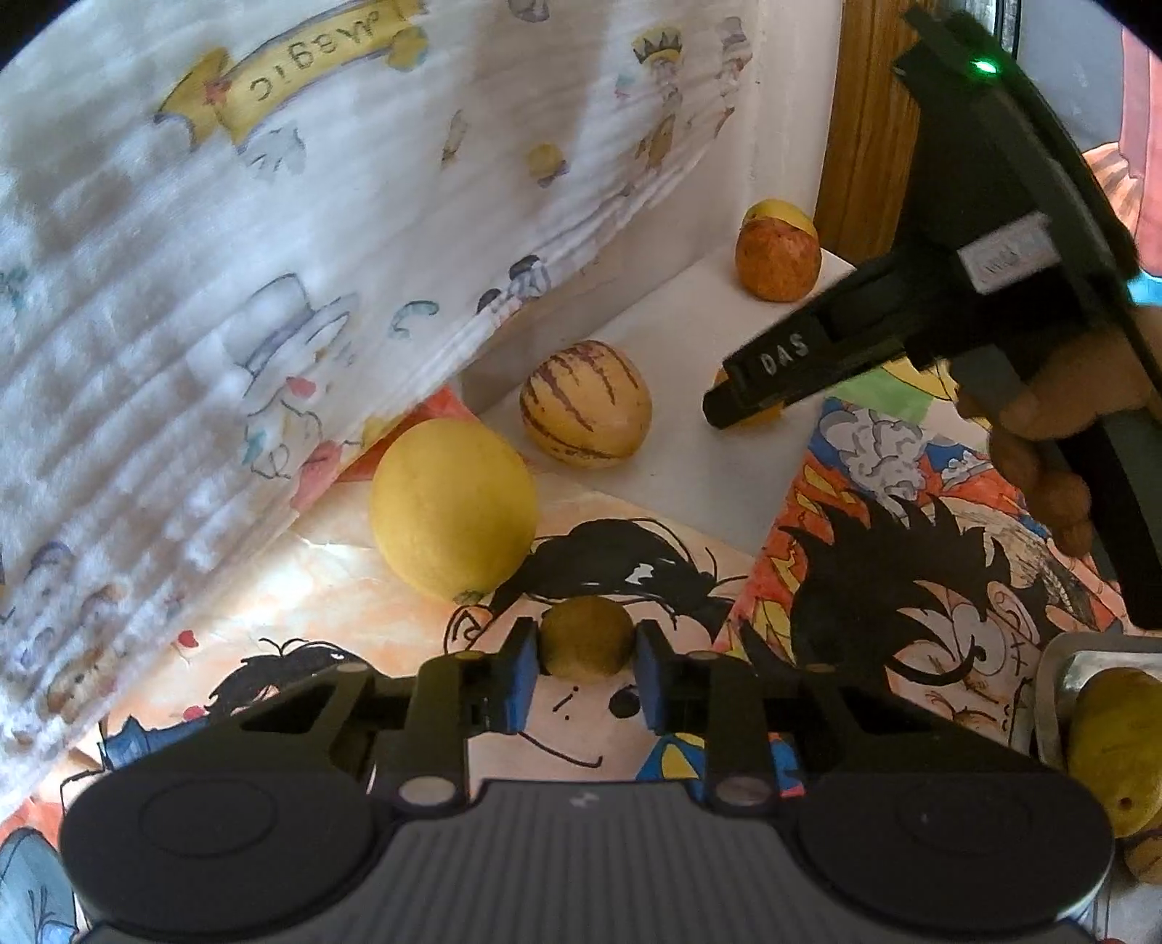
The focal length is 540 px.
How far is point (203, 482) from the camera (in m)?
0.108
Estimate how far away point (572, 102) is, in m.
0.167
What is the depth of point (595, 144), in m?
0.184
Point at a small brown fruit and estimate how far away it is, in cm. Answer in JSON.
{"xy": [587, 640], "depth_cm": 13.4}
